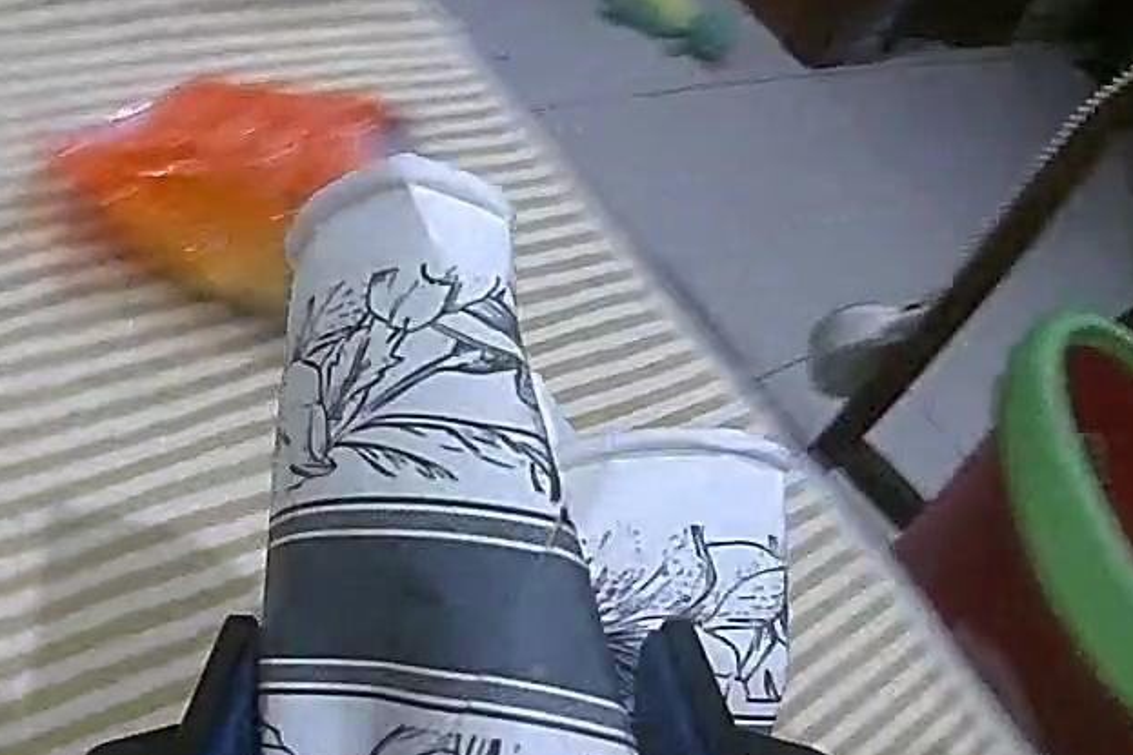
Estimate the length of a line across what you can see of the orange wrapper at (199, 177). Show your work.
Real size ~ 6.4 cm
Endpoints: (144, 263), (261, 85)
Size in pixels = sqrt((261 - 144)**2 + (263 - 85)**2) = 213 px
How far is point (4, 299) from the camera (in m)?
0.303
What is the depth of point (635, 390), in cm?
37.5
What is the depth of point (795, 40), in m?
2.366
